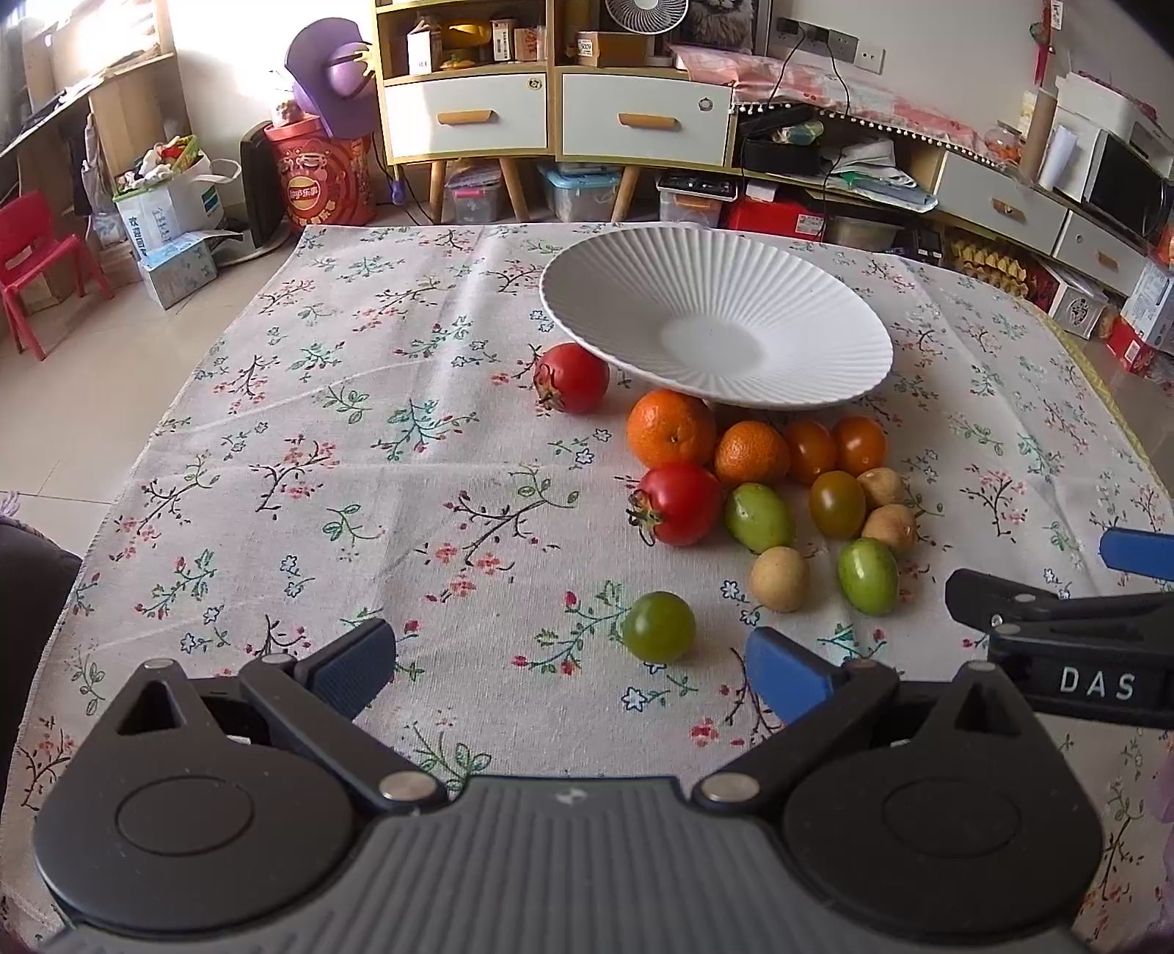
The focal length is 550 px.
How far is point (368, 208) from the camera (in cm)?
122.5
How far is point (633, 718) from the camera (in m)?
0.191
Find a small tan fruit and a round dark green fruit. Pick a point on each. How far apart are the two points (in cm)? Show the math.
Small tan fruit: pixel (780, 571), depth ≈ 20.7 cm
Round dark green fruit: pixel (658, 630), depth ≈ 19.5 cm
Gap in the image plane ≈ 5.6 cm
Depth gap = 20.7 - 19.5 = 1.2 cm
Straight-line distance = √(gap in the image plane² + depth gap²) = √(5.6² + 1.2²) = 5.7 cm
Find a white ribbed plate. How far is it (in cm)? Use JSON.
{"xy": [706, 312], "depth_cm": 34.2}
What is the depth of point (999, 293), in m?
0.419
